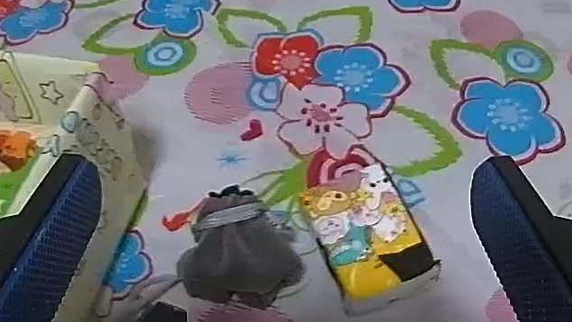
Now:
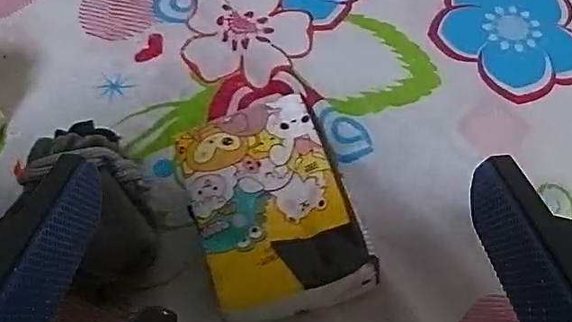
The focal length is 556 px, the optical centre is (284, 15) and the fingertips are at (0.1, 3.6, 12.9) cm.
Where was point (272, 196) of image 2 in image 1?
[372, 228]
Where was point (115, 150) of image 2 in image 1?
[260, 205]
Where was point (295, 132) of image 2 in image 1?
[381, 188]
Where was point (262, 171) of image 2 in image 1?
[363, 213]
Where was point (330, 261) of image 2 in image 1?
[413, 265]
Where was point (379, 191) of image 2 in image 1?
[432, 223]
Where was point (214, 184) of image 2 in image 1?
[335, 223]
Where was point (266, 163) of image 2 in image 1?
[365, 208]
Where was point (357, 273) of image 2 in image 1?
[429, 272]
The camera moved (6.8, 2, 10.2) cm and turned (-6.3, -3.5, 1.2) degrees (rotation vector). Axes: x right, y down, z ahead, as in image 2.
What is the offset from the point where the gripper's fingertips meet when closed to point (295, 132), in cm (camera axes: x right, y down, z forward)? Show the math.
In image 1: (381, 188)
Lens distortion: small
Corrected for the turn = (381, 188) rotated by (6.3, 3.5, -1.2) degrees = (416, 122)
Disparity in x = 416 − 295 = 121 px
Pixels from centre = 416 − 284 = 132 px
Depth = (focal length × move right − pixels from centre × move ahead) / disparity = (556 × 6.8 − 132 × 10.2) / 121 = (3780.8 − 1346.4) / 121 = 2434.4 / 121 = 20.1 cm
Right of the camera = (x − centre x) × depth / focal length = (295 − 284) × 20.1 / 556 = 0.4 cm
Down from the camera = (y − centre y) × depth / focal length = (132 − 15) × 20.1 / 556 = 4.2 cm
Offset = (right, down, depth) − fingertips = (0.4, 4.2, 20.1) − (0.1, 3.6, 12.9) = (0.3, 0.6, 7.2) cm
Between the fingers? no
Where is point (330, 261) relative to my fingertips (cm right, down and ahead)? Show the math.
In image 1: (413, 265)
Lens distortion: too large to triangulate
Depth by eye ≈ 15.5 cm
Right of the camera ≈ 1.4 cm
Down from the camera ≈ 7.4 cm
Offset = (right, down, depth) − fingertips = (1.4, 7.4, 15.5) − (0.1, 3.6, 12.9) = (1.3, 3.8, 2.6) cm
Between the fingers? no
